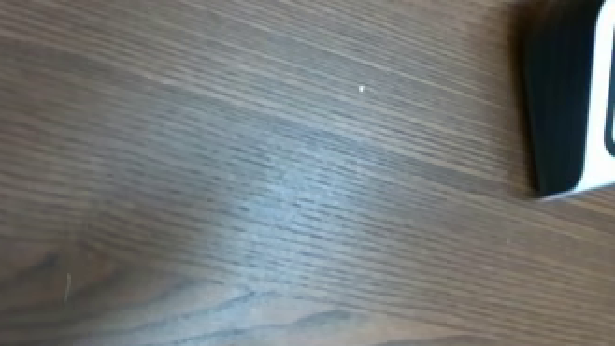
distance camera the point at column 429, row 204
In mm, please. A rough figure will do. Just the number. 345
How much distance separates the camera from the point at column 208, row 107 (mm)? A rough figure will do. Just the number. 314
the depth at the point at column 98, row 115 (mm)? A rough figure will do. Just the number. 301
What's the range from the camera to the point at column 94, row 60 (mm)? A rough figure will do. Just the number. 301
